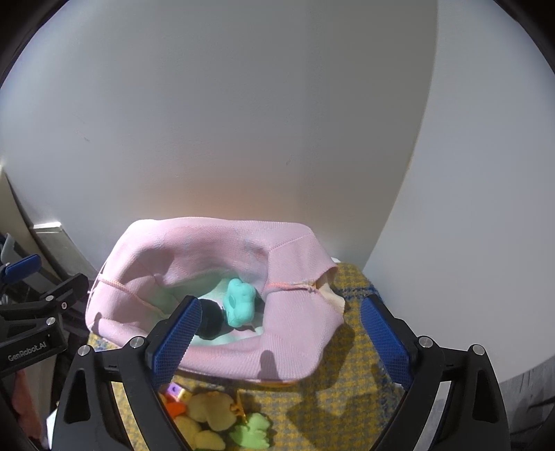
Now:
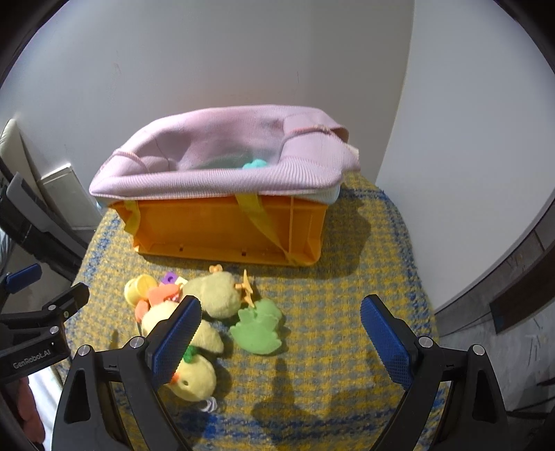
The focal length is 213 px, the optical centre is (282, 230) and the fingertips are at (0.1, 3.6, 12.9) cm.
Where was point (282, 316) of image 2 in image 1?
[270, 423]
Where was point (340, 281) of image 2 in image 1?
[320, 393]
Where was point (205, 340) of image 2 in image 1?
[209, 441]
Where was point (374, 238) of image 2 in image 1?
[356, 348]
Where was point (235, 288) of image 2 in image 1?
[231, 409]
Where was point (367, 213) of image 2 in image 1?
[353, 319]
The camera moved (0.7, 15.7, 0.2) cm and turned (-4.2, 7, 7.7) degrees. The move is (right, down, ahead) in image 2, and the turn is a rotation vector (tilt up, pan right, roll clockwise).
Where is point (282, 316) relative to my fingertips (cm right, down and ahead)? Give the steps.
In image 1: (270, 423)
Lens distortion: too large to triangulate
Estimated depth ~ 22.2 cm
Right of the camera ~ 0.0 cm
Down from the camera ~ 9.5 cm
From the fingertips = (right, down, depth) - fingertips = (0.0, 9.5, 22.2) - (0.1, 3.6, 12.9) = (-0.1, 5.9, 9.3) cm
Would the fingertips close on that exact spot? no
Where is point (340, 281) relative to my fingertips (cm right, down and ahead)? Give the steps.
In image 1: (320, 393)
Lens distortion: too large to triangulate
Estimated depth ~ 24.8 cm
Right of the camera ~ 7.0 cm
Down from the camera ~ 6.2 cm
From the fingertips = (right, down, depth) - fingertips = (7.0, 6.2, 24.8) - (0.1, 3.6, 12.9) = (6.9, 2.6, 11.9) cm
Would the fingertips close on that exact spot? no
